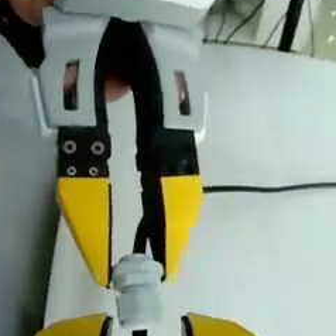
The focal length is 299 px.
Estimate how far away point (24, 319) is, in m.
0.258
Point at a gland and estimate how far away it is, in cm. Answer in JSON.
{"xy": [136, 291], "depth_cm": 11.2}
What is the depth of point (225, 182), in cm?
32.6
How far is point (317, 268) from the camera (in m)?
0.259
